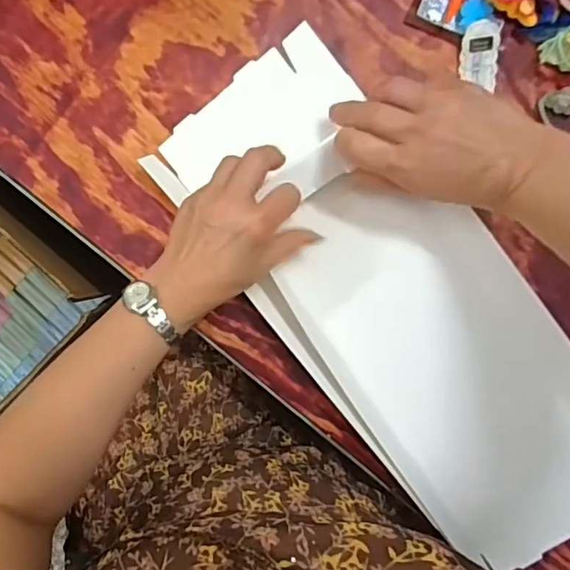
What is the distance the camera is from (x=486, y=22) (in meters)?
0.502

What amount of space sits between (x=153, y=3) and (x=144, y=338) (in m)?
0.288

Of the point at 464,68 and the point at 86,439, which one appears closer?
the point at 86,439

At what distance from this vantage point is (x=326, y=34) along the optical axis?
490mm

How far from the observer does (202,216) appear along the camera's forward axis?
1.289ft

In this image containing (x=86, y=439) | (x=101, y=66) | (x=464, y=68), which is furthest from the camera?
(x=464, y=68)

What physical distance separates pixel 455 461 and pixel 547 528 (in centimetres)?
9.7

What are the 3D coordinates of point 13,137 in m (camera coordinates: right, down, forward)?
(-0.236, -0.127, 0.448)

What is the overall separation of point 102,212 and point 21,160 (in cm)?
8.4

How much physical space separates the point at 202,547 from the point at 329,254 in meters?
0.282

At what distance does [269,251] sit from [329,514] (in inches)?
7.88

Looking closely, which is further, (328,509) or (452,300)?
(452,300)

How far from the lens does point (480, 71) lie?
1.674ft

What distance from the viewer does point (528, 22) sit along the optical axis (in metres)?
0.505

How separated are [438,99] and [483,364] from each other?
21.7 cm

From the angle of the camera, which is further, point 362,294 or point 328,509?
point 362,294

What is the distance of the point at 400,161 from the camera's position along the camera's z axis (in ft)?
1.358

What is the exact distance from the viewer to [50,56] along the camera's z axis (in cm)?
45.6

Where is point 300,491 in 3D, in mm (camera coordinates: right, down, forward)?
(8, 162, 419)

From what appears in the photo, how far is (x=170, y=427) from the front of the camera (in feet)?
1.600

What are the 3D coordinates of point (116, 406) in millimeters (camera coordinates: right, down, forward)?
(-117, 84, 351)

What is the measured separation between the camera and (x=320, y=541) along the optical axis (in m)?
0.278

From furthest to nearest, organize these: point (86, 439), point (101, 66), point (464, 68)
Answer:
point (464, 68) > point (101, 66) > point (86, 439)
